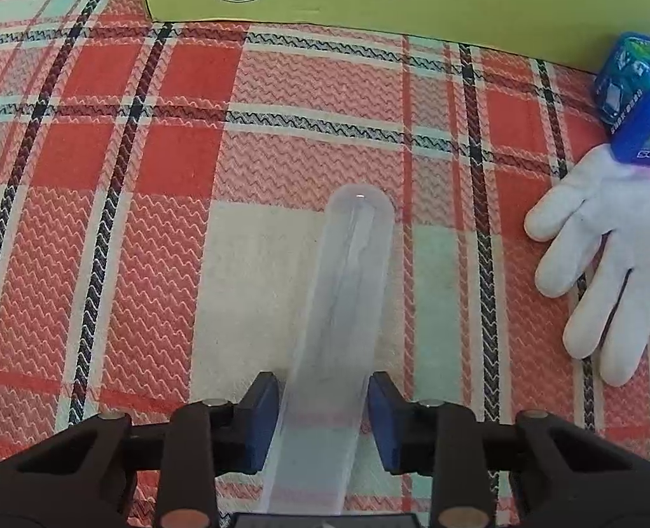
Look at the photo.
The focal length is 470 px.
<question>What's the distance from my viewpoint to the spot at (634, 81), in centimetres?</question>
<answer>About 19.1cm.</answer>
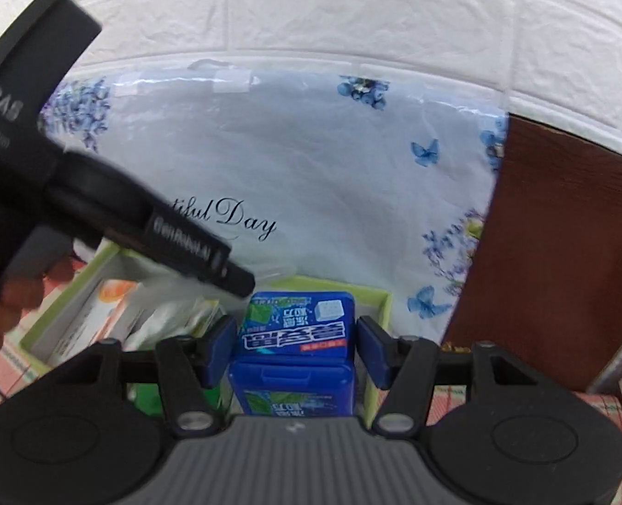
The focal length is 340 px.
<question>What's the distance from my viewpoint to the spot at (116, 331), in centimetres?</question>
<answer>About 24.7cm.</answer>
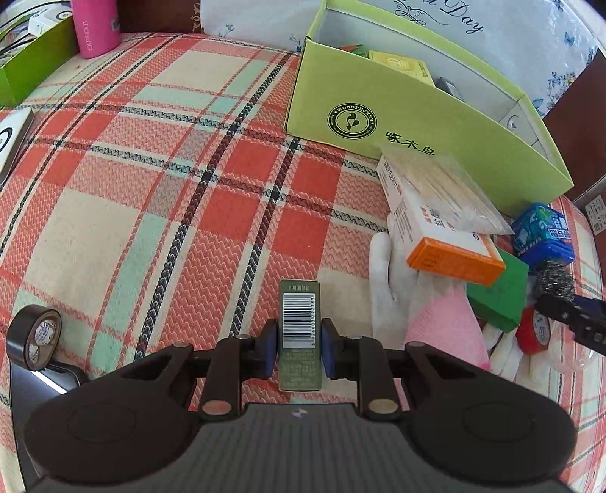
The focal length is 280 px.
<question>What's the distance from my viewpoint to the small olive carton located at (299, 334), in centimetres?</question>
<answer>About 13.4cm.</answer>
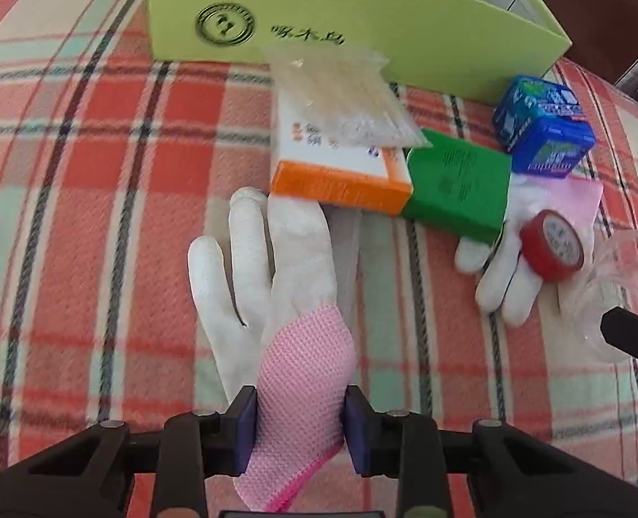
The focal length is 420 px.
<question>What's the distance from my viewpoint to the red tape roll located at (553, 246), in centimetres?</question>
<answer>About 23.8cm.</answer>
